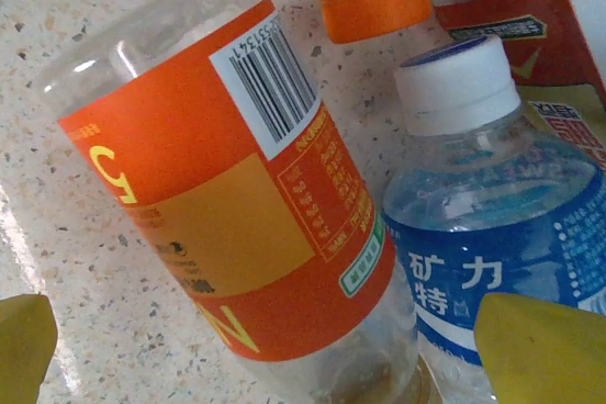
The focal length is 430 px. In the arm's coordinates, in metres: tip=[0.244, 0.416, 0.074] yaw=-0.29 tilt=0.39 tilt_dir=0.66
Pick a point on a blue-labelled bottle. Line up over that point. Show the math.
Blue-labelled bottle: at (495, 205)
Going straight down, the gripper lands at: (260, 306)
Gap right in the image ~ 0.066 m
Gap up in the image ~ 0.018 m
Image right, in the arm's axes = (cos(yaw), sin(yaw)) = (cos(-0.29), sin(-0.29)) = (0.958, -0.286)
Image up, in the arm's axes = (-sin(yaw), cos(yaw)) = (0.286, 0.958)
Move = gap right * image right + gap up * image up = 0.066 * (0.958, -0.286) + 0.018 * (0.286, 0.958) = (0.068, -0.002) m
Goal = tip + move = (0.244, 0.416) + (0.068, -0.002) = (0.312, 0.414) m
Distance to move = sqrt(0.068**2 + (-0.002)**2) = 0.068 m
Lined up already (within 0.02 m)? 0.068 >= 0.02, so no
